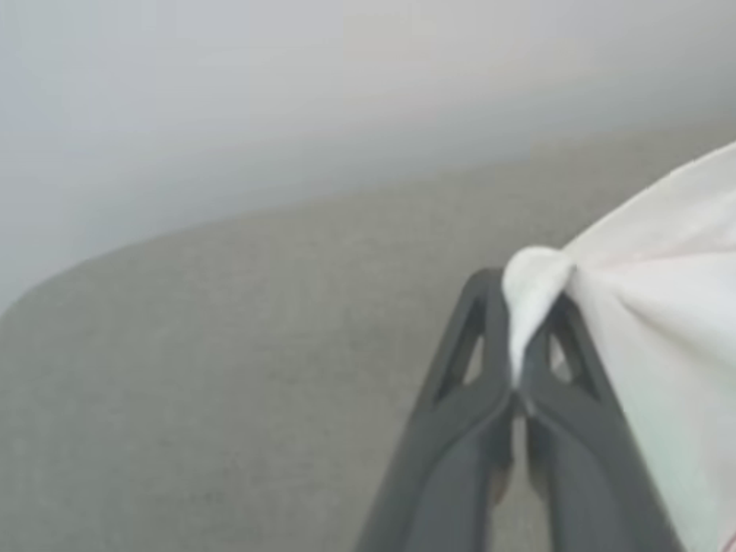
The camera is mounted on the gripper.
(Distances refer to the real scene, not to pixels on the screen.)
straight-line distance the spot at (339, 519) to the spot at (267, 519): 3 cm.
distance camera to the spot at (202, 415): 39 cm.
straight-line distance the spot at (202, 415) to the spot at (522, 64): 32 cm.
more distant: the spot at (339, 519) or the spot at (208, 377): The spot at (208, 377).
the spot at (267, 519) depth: 35 cm.
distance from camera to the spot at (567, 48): 50 cm.
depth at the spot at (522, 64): 51 cm.
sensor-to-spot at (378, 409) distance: 36 cm.
